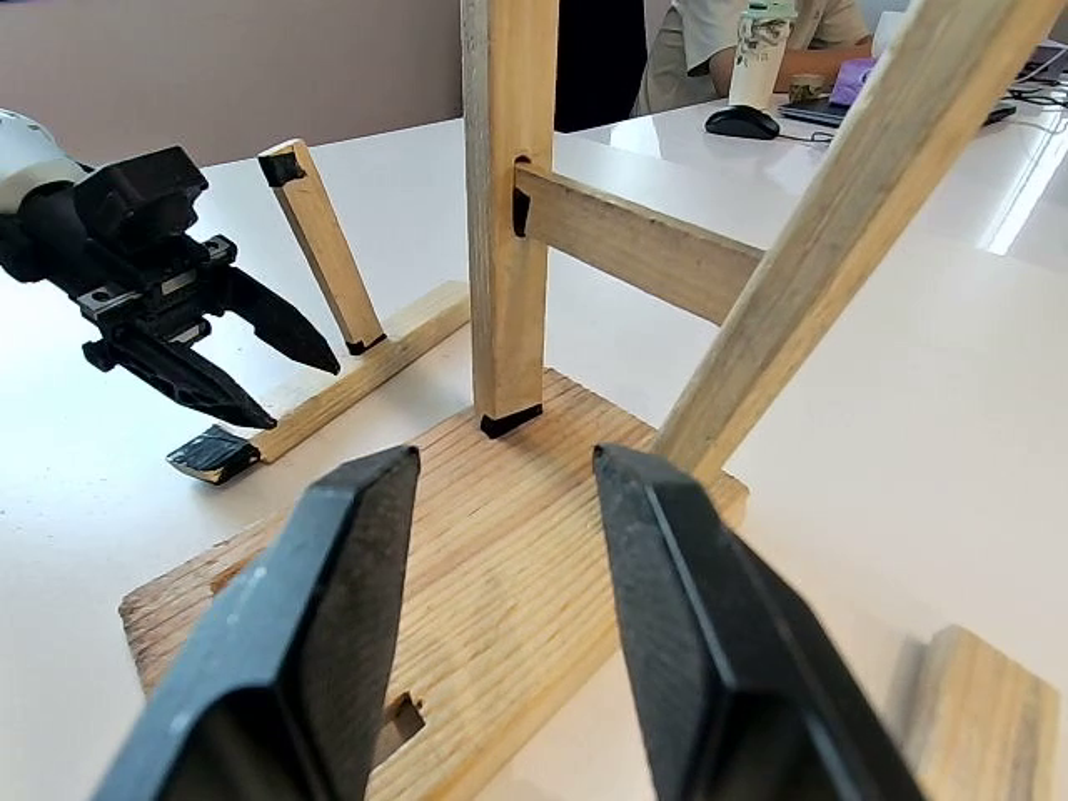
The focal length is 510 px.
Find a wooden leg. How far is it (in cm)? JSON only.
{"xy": [958, 54], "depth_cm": 9.0}
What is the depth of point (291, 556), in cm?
6.5
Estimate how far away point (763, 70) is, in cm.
80.1
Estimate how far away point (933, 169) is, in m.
0.11
